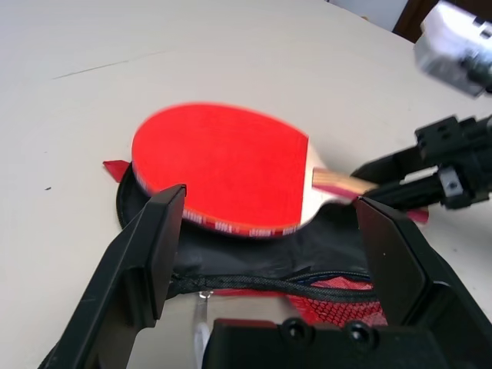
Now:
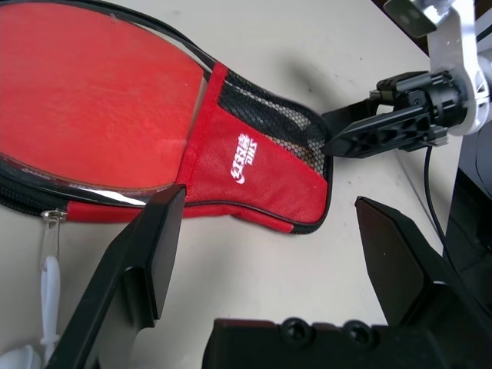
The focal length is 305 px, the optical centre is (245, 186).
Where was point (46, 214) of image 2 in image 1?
[197, 288]
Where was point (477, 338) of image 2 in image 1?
on the gripper
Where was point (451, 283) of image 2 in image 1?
on the gripper
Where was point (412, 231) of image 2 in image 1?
on the gripper
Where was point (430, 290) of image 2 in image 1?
on the gripper
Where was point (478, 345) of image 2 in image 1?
on the gripper
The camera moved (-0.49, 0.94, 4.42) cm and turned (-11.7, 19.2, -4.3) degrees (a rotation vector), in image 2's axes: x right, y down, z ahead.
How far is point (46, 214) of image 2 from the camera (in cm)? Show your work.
Same point in image 1: (197, 288)
Lens distortion: small
Corrected for the turn = (197, 288) rotated by (11.7, -19.2, 4.3) degrees = (81, 222)
Shift in x = 81 - 46 = 35 px
Pixels from centre = 81 - 245 = -164 px
Depth = (focal length * move right - pixels from centre * move ahead) / shift = (305 * (-0.49) - (-164) * 4.42) / 35 = (-149.45 - (-724.88)) / 35 = 575.43 / 35 = 16.4 cm
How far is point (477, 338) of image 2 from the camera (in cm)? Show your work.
Same point in image 1: it moves with the camera, so can't triangulate
Depth by eye ≈ 6.8 cm
